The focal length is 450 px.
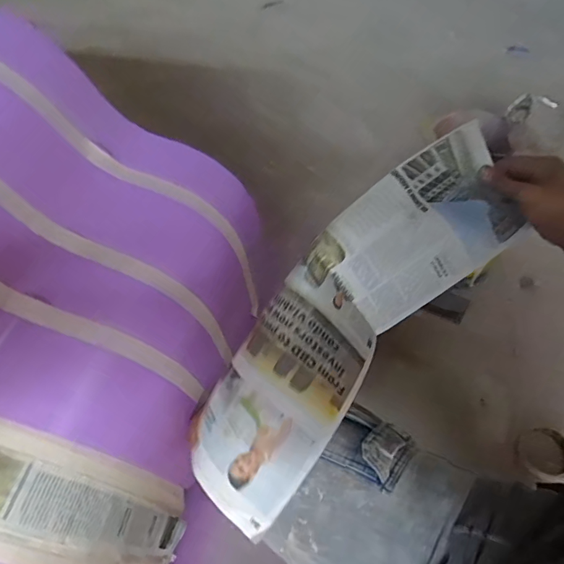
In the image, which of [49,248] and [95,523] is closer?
[95,523]

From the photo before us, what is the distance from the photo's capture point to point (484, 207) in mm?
531

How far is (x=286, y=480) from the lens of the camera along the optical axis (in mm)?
444

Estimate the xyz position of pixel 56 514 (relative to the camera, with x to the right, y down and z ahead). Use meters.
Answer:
(-0.223, 0.230, 0.442)

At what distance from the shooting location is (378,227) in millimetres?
500

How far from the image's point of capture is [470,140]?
1.795 ft

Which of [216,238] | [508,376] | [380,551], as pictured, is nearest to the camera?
[380,551]

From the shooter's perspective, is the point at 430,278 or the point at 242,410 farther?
the point at 430,278

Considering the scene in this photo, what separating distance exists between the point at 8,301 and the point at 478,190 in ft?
1.853

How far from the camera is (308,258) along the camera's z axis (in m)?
0.509

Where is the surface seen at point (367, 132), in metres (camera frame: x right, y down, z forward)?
(0.257, -0.450, 1.339)

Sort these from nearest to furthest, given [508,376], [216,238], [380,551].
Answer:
[380,551] < [216,238] < [508,376]

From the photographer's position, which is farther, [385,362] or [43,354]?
[385,362]

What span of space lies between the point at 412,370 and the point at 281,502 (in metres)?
0.488

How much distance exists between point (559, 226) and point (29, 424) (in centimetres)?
64.7

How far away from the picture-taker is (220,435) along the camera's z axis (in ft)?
1.550

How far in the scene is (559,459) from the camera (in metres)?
0.762

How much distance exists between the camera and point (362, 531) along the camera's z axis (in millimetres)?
463

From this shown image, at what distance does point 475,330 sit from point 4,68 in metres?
0.885

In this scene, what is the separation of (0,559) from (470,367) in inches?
30.48

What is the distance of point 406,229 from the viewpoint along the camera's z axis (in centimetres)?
51.0

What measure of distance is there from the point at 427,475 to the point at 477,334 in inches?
19.18

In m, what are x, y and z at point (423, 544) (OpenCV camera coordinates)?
(0.142, 0.265, 0.449)
